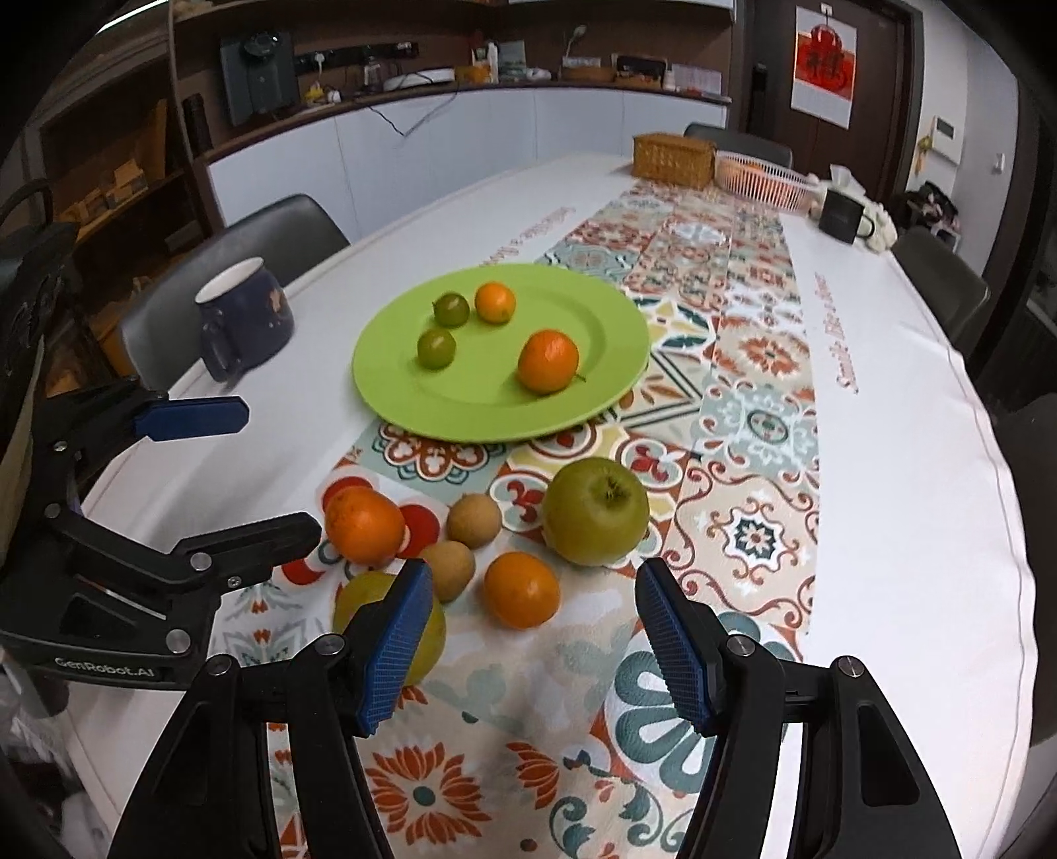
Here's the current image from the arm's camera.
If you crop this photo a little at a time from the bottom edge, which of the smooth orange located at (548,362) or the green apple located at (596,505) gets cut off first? the green apple
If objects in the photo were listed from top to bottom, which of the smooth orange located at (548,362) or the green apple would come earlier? the smooth orange
